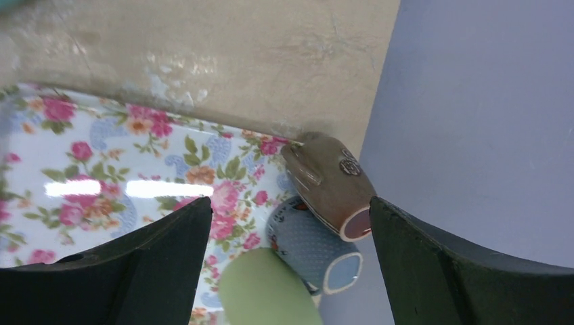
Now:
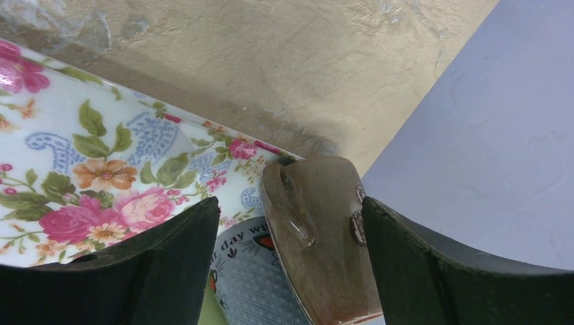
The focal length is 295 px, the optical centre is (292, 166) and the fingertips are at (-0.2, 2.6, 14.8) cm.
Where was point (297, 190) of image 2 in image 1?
[305, 159]
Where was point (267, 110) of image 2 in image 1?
[275, 121]
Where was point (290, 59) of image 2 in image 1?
[279, 90]
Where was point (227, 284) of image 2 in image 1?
[283, 238]
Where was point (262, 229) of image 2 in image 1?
[297, 202]
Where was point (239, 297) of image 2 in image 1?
[292, 242]
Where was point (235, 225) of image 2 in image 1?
[280, 204]
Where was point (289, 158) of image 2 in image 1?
[296, 145]
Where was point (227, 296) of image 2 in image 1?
[285, 245]
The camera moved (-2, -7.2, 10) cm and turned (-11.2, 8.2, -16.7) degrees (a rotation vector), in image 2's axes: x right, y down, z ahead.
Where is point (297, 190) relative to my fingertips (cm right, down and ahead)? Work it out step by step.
In image 1: (305, 159)
Lens distortion: small
Corrected for the turn = (305, 159) rotated by (11.2, -8.2, 16.7) degrees = (273, 99)
Disparity in y = 99 - 190 = -91 px
Pixels from centre = 99 - 166 = -67 px
Depth = (focal length · move down - pixels from centre · move ahead) / disparity = (295 · (-7.2) - (-67) · 10) / (-91) = (-2124 - (-670)) / (-91) = -1454 / (-91) = 16.0 cm
Right of the camera = (x - centre x) · depth / focal length = (297 - 292) · 16.0 / 295 = 0.3 cm
Down from the camera = (y - centre y) · depth / focal length = (190 - 166) · 16.0 / 295 = 1.3 cm
From the fingertips = (right, down, depth) - fingertips = (0.3, 1.3, 16.0) - (-0.2, 2.6, 14.8) = (0.5, -1.3, 1.2) cm
Would closing now pinch that exact spot? no
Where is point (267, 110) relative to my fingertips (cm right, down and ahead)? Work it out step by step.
In image 1: (275, 121)
Lens distortion: small
Corrected for the turn = (275, 121) rotated by (11.2, -8.2, 16.7) degrees = (254, 49)
Disparity in y = 49 - 110 = -61 px
Pixels from centre = 49 - 166 = -117 px
Depth = (focal length · move down - pixels from centre · move ahead) / disparity = (295 · (-7.2) - (-117) · 10) / (-61) = (-2124 - (-1170)) / (-61) = -954 / (-61) = 15.6 cm
Right of the camera = (x - centre x) · depth / focal length = (267 - 292) · 15.6 / 295 = -1.3 cm
Down from the camera = (y - centre y) · depth / focal length = (110 - 166) · 15.6 / 295 = -3.0 cm
From the fingertips = (right, down, depth) - fingertips = (-1.3, -3.0, 15.6) - (-0.2, 2.6, 14.8) = (-1.1, -5.6, 0.8) cm
Would closing now pinch that exact spot? no
